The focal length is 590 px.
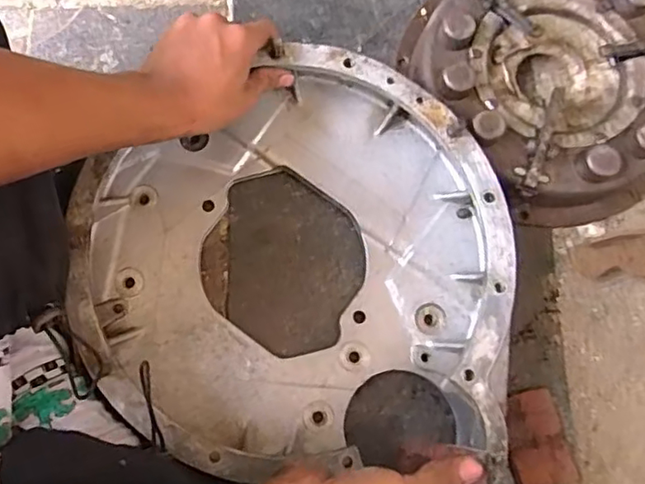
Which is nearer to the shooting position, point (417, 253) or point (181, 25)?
point (181, 25)

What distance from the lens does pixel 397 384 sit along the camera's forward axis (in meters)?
0.520

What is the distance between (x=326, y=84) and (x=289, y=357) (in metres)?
0.251

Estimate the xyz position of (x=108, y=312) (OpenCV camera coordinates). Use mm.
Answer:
(-187, 62, 492)

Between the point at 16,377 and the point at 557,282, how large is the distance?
0.458 m

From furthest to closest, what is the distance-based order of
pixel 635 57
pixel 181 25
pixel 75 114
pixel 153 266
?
pixel 635 57 > pixel 153 266 > pixel 181 25 > pixel 75 114

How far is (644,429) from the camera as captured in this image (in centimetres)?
53.5

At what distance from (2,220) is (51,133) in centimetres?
7.8

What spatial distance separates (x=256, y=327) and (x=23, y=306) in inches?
8.09

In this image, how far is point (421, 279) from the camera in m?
0.528

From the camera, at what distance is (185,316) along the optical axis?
0.502 metres

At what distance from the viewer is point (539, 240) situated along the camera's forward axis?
565mm

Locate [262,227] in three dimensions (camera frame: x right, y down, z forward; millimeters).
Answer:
(-56, -13, 536)

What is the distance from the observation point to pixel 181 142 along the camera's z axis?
53.1 centimetres

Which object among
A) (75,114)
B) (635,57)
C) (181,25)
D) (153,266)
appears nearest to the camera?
(75,114)

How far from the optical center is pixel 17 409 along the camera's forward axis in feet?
1.299

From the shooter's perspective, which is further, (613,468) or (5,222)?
(613,468)

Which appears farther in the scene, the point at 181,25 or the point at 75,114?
the point at 181,25

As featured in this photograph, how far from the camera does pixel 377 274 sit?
1.741 feet

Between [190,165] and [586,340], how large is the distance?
0.380m

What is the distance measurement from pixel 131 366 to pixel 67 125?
23.2 centimetres

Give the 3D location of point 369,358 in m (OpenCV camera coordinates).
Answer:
(0.038, 0.098, 0.509)

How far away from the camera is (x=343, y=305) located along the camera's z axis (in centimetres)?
53.0
